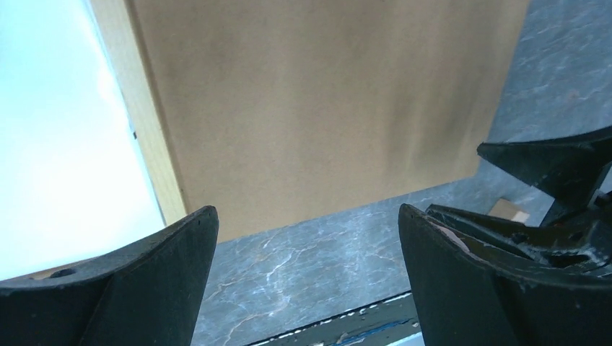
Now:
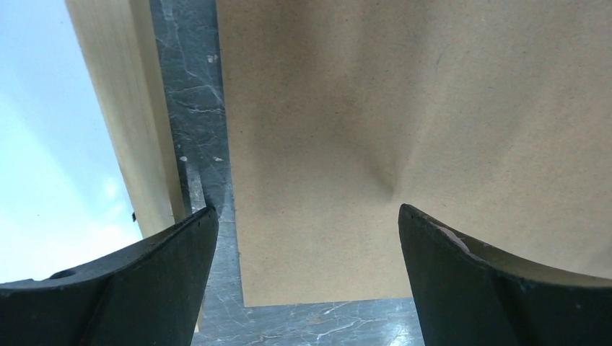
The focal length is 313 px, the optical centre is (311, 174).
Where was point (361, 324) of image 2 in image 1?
[297, 255]
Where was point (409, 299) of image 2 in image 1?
[326, 220]
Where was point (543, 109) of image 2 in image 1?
[342, 46]
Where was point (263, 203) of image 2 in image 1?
[189, 139]
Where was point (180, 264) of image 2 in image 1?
on the gripper
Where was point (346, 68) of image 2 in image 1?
[216, 33]
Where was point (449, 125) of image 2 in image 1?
[292, 63]
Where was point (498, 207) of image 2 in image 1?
[350, 121]
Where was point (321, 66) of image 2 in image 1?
[201, 34]
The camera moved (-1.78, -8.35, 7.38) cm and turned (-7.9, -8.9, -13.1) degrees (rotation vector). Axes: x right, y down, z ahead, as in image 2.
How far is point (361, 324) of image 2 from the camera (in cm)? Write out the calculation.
Match in image 1: (297, 255)
Lens distortion: small
With the camera's turn undone = (297, 255) rotated by (7.9, 8.9, 13.1) degrees = (332, 211)
Disparity in y = 211 - 324 = -113 px
Pixels from centre = 211 - 174 = 37 px
Depth = (focal length * move down - pixels from centre * move ahead) / disparity = (313 * (-8.35) - 37 * 7.38) / (-113) = (-2613.55 - 273.06) / (-113) = -2886.61 / (-113) = 25.5 cm
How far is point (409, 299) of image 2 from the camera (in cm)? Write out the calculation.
Match in image 1: (326, 220)
Lens distortion: small
With the camera's turn undone = (326, 220) rotated by (7.9, 8.9, 13.1) degrees = (369, 185)
Disparity in y = 185 - 299 = -114 px
Pixels from centre = 185 - 174 = 11 px
Depth = (focal length * move down - pixels from centre * move ahead) / disparity = (313 * (-8.35) - 11 * 7.38) / (-114) = (-2613.55 - 81.18) / (-114) = -2694.73 / (-114) = 23.6 cm
